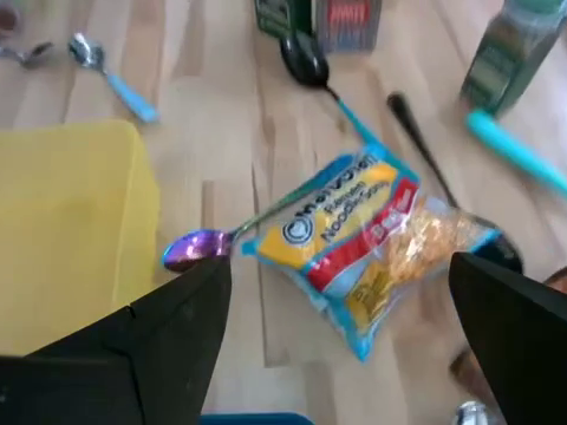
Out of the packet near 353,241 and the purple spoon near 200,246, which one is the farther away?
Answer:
the purple spoon
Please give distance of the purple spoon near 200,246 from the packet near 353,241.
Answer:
0.114 m
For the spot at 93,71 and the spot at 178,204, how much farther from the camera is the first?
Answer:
0.086 m
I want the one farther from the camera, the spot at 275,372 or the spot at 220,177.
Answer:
the spot at 220,177
